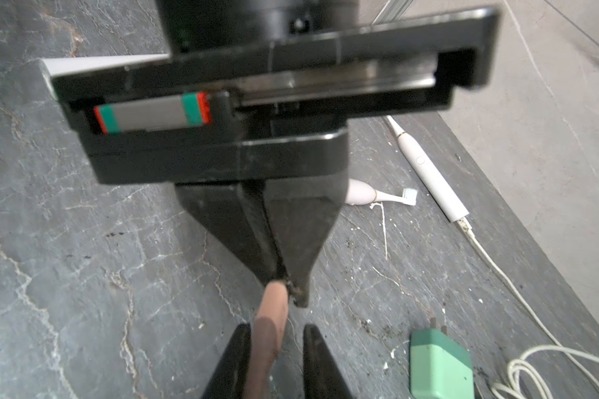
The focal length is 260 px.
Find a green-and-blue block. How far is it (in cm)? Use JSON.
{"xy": [442, 388], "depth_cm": 18.2}
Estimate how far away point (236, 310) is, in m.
0.167
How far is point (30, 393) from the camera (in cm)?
11.1
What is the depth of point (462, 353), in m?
0.207
